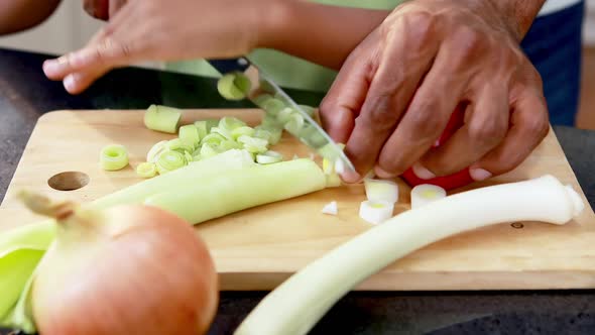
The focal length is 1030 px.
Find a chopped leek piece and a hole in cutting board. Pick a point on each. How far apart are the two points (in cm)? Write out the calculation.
Chopped leek piece: at (241, 190), depth: about 62.0 cm
Hole in cutting board: at (69, 181), depth: about 66.4 cm
Offset across the image: about 11.3 cm
Depth offset = 66.4 - 62.0 = 4.4 cm
Distance = sqrt(offset across the image^2 + depth offset^2) = sqrt(11.3^2 + 4.4^2) = 12.1 cm
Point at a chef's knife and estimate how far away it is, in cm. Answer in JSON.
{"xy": [275, 91], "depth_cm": 65.2}
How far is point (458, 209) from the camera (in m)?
0.597
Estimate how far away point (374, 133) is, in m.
0.622
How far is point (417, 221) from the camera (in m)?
0.585
